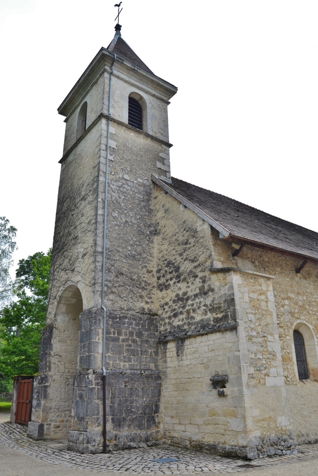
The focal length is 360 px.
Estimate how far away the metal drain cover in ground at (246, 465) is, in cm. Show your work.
Edge pixels: (239, 467), (258, 465)
Actual size ≈ 31.2 cm
Apparent size = √((258 - 239)² + (467 - 465)²) = 19 px
Distance from the camera = focal length · actual size / apparent size = 360 · 31.2 / 19 = 591.2 cm
